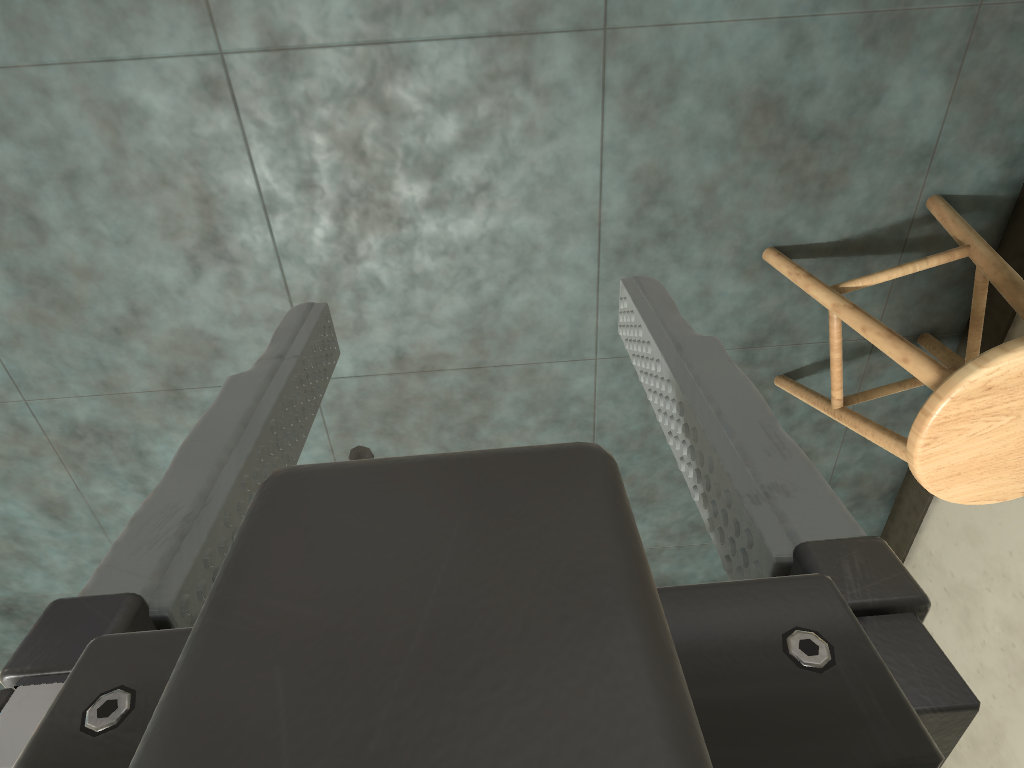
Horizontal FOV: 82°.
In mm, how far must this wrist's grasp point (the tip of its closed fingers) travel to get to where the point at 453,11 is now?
918

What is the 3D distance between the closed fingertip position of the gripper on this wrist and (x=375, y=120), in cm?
93.3

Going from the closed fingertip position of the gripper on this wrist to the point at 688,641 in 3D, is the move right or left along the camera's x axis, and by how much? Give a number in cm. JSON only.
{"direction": "right", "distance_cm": 2.7}

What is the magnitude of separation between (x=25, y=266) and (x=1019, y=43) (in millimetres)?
1763

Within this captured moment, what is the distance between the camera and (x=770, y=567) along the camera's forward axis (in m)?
0.080

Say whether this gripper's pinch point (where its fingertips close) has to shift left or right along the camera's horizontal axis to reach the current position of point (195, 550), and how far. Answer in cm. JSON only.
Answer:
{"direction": "left", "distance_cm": 3.7}

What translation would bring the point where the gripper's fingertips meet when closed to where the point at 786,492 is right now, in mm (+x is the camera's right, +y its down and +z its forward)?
(51, 36, -80)

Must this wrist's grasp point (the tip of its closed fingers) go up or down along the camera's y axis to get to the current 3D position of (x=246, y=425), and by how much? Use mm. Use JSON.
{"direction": "down", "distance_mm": 27}

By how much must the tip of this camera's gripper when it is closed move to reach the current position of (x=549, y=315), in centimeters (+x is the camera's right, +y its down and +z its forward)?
(8.6, -11.9, 101.4)

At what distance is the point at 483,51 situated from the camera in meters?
0.927

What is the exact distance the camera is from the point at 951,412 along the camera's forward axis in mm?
793

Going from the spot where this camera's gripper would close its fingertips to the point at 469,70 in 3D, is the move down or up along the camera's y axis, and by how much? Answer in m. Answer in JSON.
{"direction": "up", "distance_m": 0.485}

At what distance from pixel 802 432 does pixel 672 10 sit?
94.5 cm

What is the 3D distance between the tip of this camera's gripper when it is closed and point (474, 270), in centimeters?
97.7

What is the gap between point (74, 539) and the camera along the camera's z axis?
1439 mm

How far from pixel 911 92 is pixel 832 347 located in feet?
1.463

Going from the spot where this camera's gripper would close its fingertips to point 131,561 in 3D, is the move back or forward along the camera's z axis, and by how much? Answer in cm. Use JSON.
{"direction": "back", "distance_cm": 8.3}

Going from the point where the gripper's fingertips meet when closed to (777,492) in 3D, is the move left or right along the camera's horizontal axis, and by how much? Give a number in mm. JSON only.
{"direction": "right", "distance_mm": 50}

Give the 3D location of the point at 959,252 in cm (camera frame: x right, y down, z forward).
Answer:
(74.8, -22.0, 97.8)

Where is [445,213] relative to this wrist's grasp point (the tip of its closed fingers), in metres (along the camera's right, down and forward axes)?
(-0.111, -0.290, 0.894)
